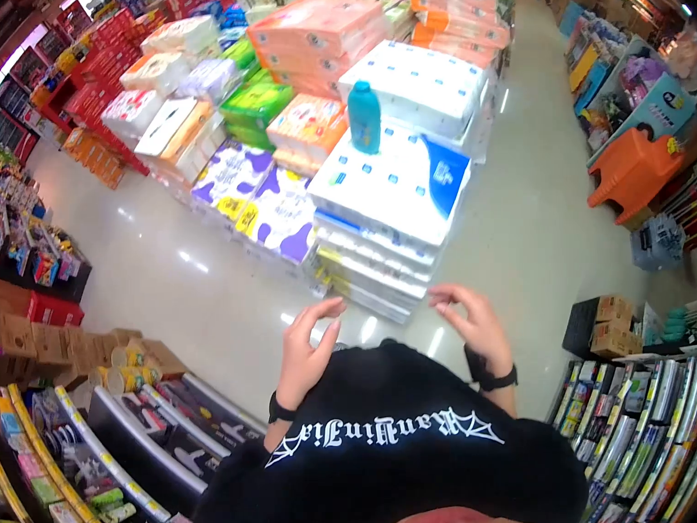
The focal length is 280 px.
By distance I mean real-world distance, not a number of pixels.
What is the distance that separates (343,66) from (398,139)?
28.9 centimetres

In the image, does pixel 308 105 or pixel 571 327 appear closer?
pixel 308 105

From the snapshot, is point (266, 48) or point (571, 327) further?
point (571, 327)

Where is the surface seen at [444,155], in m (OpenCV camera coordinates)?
(0.241, -0.264, 0.637)

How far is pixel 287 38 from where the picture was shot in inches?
24.48

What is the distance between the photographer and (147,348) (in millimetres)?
1229

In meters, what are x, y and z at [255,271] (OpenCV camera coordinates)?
(-0.525, 0.056, 1.521)

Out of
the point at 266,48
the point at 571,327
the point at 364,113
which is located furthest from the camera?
the point at 571,327

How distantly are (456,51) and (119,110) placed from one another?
1.461 meters

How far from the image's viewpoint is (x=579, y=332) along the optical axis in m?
1.247

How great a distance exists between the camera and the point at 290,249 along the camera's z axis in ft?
2.865

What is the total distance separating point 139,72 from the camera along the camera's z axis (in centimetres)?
76.5

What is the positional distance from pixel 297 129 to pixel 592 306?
1778 millimetres

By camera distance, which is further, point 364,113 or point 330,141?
point 330,141

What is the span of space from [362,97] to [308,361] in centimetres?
48.1

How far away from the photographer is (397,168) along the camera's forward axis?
2.067ft

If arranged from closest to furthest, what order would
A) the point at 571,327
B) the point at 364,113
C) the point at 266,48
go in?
the point at 364,113 → the point at 266,48 → the point at 571,327

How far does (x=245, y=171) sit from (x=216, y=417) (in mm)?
1136

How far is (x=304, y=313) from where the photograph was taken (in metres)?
0.339

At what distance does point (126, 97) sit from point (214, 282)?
1.385m

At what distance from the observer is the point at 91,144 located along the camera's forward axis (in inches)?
55.28

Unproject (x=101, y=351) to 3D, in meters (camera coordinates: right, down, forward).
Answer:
(-1.383, 0.509, 1.051)

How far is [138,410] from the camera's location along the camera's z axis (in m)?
0.799
